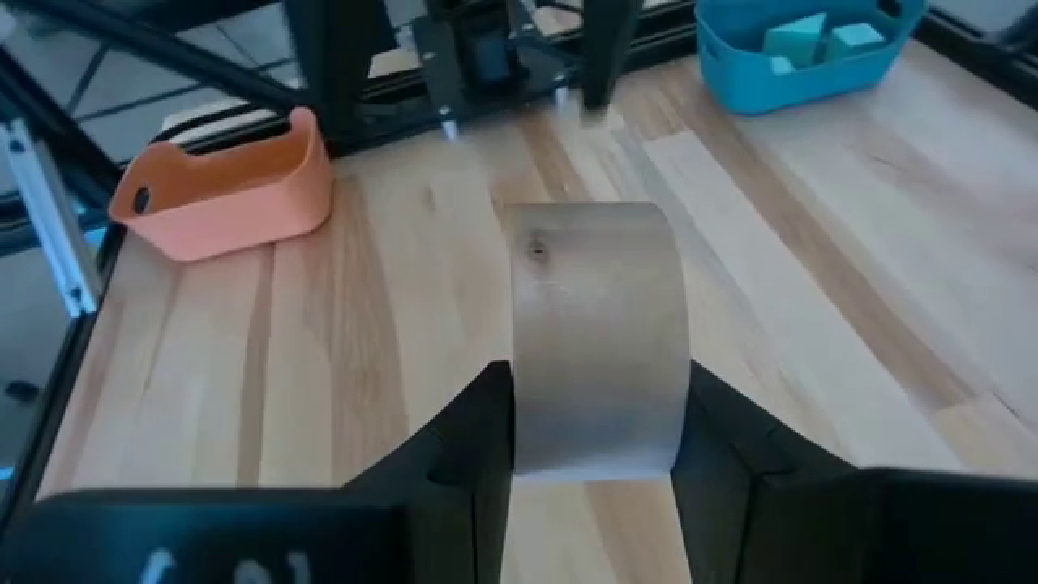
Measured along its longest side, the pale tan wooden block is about 2.1 inches.
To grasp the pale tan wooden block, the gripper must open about 1.2 inches.
